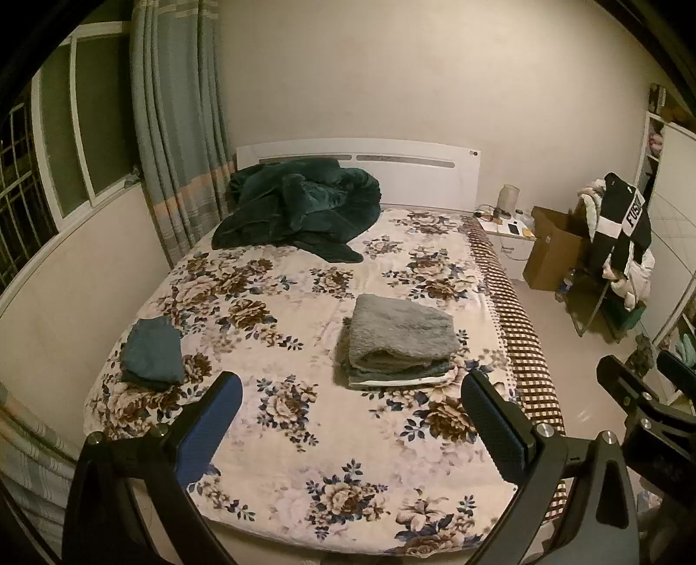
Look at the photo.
Which one is farther, camera-wise: the crumpled dark green plush blanket at pixel (300, 209) or the white headboard at pixel (413, 174)?
The white headboard
Which one is farther, camera-wise: the cream floral cover at pixel (305, 435) or the spot at pixel (255, 489)?
The cream floral cover at pixel (305, 435)
Which one is farther, camera-wise: the spot at pixel (466, 210) or the spot at pixel (355, 403)?
The spot at pixel (466, 210)
Which one is farther, camera-wise: the spot at pixel (339, 479) or the spot at pixel (451, 424)?
The spot at pixel (451, 424)
Which one is farther, camera-wise: the spot at pixel (431, 81) or the spot at pixel (384, 453)?
The spot at pixel (431, 81)
Using depth, how far is the cream floral cover at pixel (305, 435) from the white headboard at pixel (413, 174)? No need to be exact.
Approximately 179 cm
Kindly provide the distance between the crumpled dark green plush blanket at pixel (300, 209) and the spot at pixel (451, 424). No need to be exact.
Approximately 118 cm
